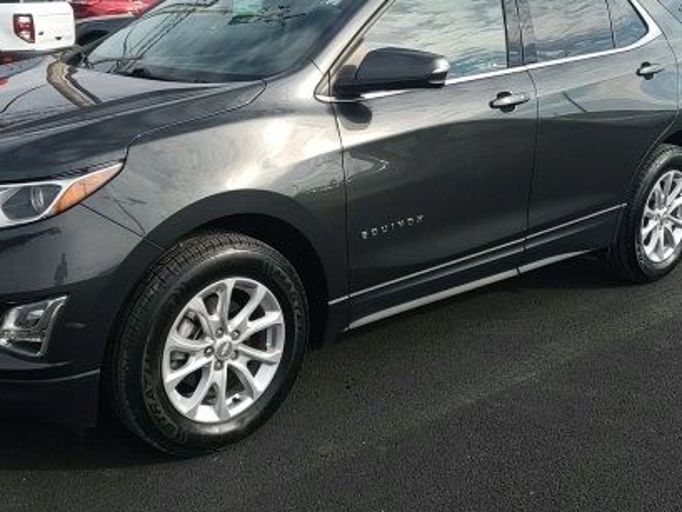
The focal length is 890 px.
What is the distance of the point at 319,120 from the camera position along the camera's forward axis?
322 cm

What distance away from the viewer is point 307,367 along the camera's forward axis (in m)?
3.89

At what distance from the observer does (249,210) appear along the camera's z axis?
3.01 metres

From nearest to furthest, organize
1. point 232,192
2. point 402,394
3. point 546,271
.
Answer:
1. point 232,192
2. point 402,394
3. point 546,271

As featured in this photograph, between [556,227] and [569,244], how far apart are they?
0.18 meters

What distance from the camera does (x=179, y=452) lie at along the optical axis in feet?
10.1

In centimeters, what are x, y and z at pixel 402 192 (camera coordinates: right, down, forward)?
(24, -25, 348)

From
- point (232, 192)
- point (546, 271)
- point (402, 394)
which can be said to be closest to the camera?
point (232, 192)

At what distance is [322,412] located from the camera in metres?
3.50

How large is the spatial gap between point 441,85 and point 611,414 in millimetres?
1438

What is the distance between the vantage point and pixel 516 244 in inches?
161

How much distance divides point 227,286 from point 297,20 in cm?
118

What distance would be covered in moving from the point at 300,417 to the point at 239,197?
97 cm

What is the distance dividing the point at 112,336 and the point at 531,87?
218 centimetres

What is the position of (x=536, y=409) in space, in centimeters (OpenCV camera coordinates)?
(77, 60, 358)

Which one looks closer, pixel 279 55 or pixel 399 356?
pixel 279 55

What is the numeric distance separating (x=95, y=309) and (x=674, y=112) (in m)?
3.31

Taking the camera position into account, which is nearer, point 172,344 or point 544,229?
point 172,344

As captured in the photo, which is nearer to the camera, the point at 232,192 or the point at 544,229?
the point at 232,192

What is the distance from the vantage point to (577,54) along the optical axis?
427 cm

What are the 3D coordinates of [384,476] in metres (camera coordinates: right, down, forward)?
(0.15, 0.75, 3.08)

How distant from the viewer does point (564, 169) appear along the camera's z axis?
4.18 m

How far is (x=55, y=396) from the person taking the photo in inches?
109
